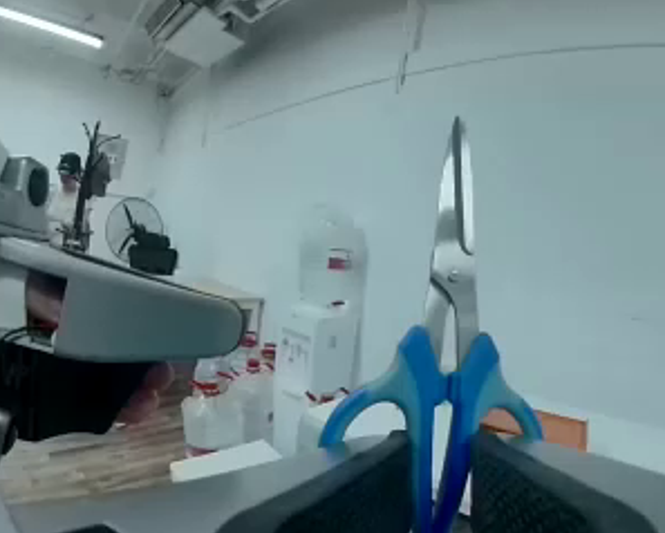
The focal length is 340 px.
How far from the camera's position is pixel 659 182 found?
0.783 metres

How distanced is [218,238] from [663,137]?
311.6 cm

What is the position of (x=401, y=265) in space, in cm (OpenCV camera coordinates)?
(32.4, -0.5, 158.3)

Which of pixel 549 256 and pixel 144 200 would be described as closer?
pixel 549 256

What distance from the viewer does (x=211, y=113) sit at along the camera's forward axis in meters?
3.584

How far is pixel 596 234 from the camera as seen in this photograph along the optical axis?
0.945 meters

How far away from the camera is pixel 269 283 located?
2.385 meters

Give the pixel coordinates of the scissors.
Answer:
(442, 361)

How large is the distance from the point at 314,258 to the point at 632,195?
1386mm

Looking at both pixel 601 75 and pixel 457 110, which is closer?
pixel 601 75

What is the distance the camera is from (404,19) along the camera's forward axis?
1743 millimetres

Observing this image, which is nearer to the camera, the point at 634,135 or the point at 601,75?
the point at 634,135

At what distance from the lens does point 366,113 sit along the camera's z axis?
1.862 metres

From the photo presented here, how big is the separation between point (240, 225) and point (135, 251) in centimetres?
173.2

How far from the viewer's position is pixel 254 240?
8.457 feet

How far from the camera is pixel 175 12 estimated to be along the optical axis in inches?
102.39

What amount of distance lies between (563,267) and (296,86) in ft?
7.377

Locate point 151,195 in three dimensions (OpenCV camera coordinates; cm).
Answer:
(-260.7, -97.2, 481.2)
